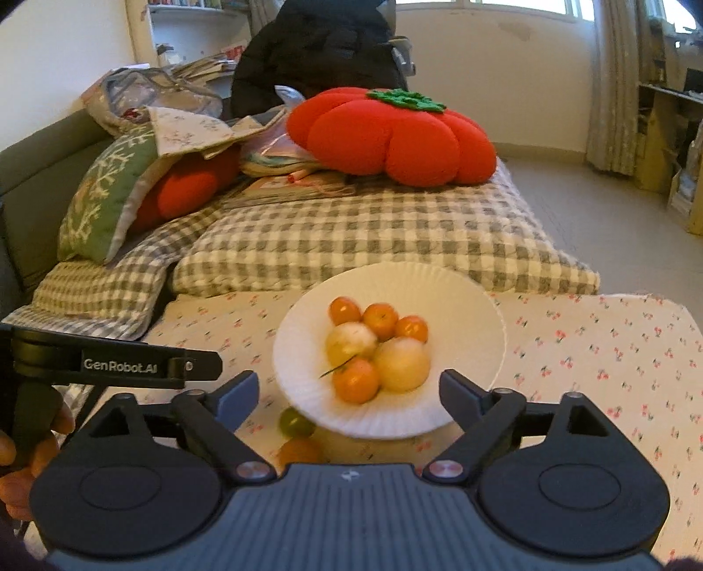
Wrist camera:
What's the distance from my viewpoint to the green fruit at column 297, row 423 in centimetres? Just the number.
25.8
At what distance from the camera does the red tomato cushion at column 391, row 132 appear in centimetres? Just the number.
42.0
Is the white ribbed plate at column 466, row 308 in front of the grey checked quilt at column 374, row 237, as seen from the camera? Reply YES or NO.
YES
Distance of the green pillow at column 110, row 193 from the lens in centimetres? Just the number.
43.5
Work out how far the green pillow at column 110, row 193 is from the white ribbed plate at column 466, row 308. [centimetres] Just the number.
57.7
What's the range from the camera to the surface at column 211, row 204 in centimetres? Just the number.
62.2
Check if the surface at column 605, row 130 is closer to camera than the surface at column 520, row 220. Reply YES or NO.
NO
